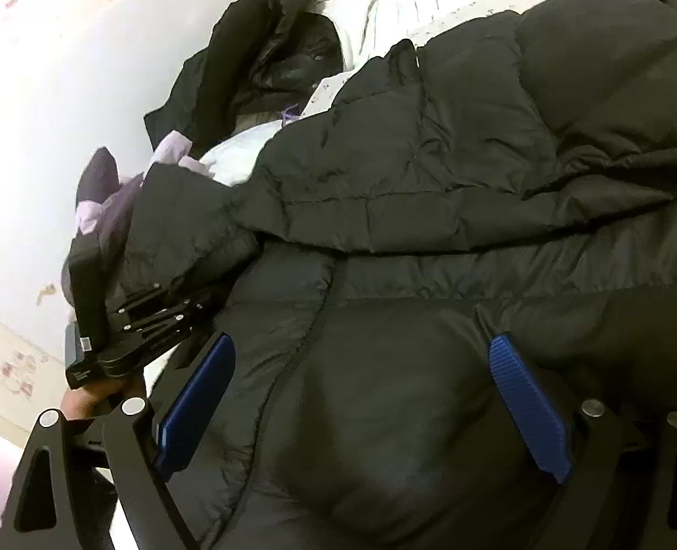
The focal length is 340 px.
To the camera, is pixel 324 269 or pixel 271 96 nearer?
pixel 324 269

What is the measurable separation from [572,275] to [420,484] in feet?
0.355

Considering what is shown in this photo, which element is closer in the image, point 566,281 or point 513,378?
point 513,378

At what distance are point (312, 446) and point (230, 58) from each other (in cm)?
75.2

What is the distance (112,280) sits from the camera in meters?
0.436

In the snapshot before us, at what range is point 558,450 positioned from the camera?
5.6 cm

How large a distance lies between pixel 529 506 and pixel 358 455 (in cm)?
8.3

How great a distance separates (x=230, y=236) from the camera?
32.5 centimetres

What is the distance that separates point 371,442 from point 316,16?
883 millimetres

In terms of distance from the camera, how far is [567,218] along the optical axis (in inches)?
5.19

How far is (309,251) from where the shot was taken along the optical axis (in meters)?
0.282

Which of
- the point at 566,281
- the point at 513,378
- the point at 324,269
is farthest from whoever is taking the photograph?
the point at 324,269

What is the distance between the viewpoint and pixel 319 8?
0.673 meters

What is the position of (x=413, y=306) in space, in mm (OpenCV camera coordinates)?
(41, 17, 180)

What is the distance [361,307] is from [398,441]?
0.307 ft

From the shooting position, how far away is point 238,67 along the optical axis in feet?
2.069

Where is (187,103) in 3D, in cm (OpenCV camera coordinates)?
(-35.4, -38.2, 64.6)

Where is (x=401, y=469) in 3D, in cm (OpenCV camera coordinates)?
(2.6, 8.4, 12.6)

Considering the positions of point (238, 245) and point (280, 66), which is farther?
point (280, 66)

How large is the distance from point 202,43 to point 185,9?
0.533ft

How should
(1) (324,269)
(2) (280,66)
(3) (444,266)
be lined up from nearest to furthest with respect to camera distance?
(3) (444,266), (1) (324,269), (2) (280,66)

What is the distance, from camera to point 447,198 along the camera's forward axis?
20.3cm

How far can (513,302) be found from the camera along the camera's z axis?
0.135 m
